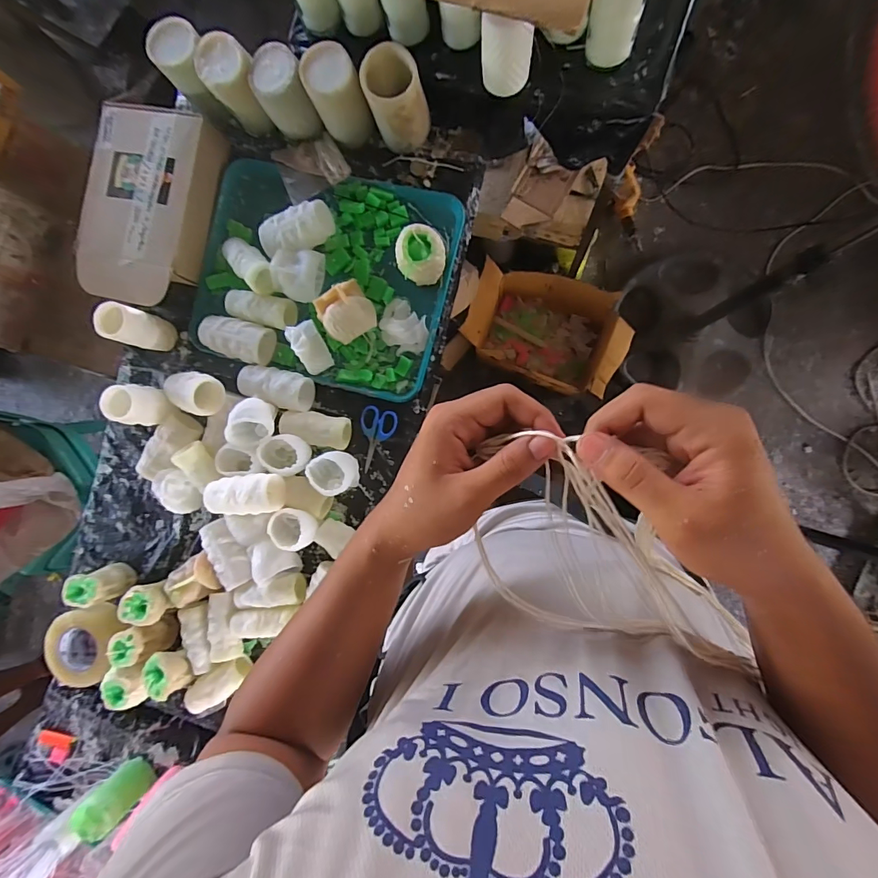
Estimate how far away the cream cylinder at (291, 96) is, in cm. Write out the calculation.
Endpoints: (264, 44), (300, 140)
Actual size ≈ 16.5 cm
Size in pixels = √((300 − 264)² + (140 − 44)²) = 103 px
Focal length ≈ 430 px
Distance = focal length × actual size ÷ size in pixels = 430 × 16.5 ÷ 103 = 68.9 cm
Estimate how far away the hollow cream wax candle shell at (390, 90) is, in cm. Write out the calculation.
Endpoints: (380, 43), (410, 152)
Actual size ≈ 17.6 cm
Size in pixels = √((410 − 380)² + (152 − 43)²) = 113 px
Distance = focal length × actual size ÷ size in pixels = 430 × 17.6 ÷ 113 = 67.0 cm
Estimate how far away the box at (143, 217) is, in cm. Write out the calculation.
Endpoints: (172, 109), (131, 305)
Actual size ≈ 35.1 cm
Size in pixels = √((172 − 131)² + (305 − 109)²) = 200 px
Distance = focal length × actual size ÷ size in pixels = 430 × 35.1 ÷ 200 = 75.5 cm
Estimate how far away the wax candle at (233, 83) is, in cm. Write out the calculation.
Endpoints: (197, 42), (274, 128)
Actual size ≈ 18.9 cm
Size in pixels = √((274 − 197)² + (128 − 42)²) = 115 px
Distance = focal length × actual size ÷ size in pixels = 430 × 18.9 ÷ 115 = 70.7 cm
